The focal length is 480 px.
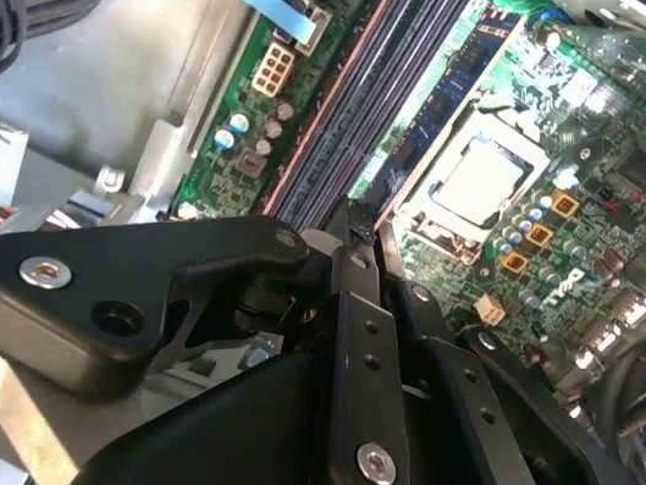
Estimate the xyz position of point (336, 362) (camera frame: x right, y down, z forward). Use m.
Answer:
(0.002, 0.020, 0.080)

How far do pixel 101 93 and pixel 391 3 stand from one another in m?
0.134

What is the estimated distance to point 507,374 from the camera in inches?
4.13

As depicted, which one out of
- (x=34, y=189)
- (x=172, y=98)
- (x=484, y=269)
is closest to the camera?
(x=34, y=189)

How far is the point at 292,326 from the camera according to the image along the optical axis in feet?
0.369

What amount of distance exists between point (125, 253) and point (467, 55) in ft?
0.409

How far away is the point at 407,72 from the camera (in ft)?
0.657

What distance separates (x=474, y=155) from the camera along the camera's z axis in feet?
0.716

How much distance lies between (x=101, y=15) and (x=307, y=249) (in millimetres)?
160

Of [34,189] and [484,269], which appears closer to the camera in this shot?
[34,189]

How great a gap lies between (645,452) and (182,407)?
21.1 centimetres

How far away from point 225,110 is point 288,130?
29mm

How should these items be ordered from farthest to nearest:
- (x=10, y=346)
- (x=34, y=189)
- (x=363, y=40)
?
(x=34, y=189) > (x=363, y=40) > (x=10, y=346)

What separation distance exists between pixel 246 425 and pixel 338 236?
84 mm

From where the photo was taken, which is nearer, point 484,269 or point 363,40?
point 363,40

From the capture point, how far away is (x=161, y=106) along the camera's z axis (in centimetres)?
22.6

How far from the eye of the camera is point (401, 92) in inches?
8.04

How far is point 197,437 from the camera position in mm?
62

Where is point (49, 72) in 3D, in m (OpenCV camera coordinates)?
(-0.120, -0.075, 0.219)

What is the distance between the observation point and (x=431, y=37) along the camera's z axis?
0.637 ft

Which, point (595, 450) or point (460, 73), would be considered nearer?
point (595, 450)

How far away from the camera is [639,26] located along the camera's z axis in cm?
14.2

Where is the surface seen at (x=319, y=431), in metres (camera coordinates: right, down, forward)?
(-0.001, 0.027, 0.068)
